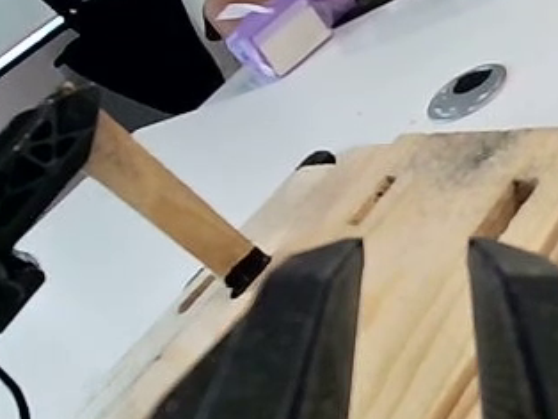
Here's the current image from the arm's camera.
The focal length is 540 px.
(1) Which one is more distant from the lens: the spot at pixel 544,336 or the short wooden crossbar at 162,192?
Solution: The short wooden crossbar at 162,192 is the farther one.
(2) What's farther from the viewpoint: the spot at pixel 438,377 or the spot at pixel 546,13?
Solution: The spot at pixel 546,13, by depth.
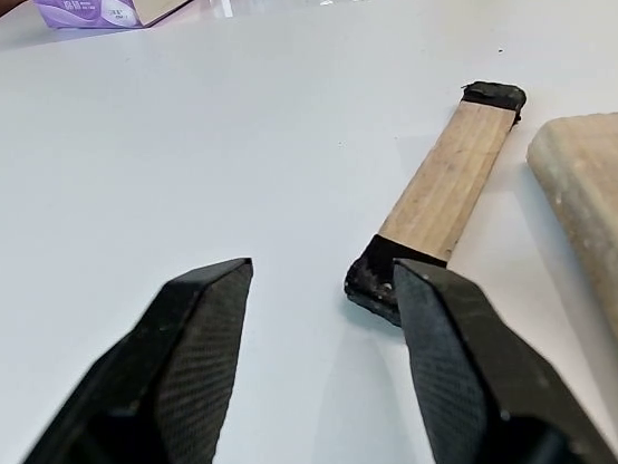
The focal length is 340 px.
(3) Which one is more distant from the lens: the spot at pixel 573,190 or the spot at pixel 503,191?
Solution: The spot at pixel 503,191 is the farther one.
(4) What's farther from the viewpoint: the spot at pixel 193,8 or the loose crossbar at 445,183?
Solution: The spot at pixel 193,8, by depth.
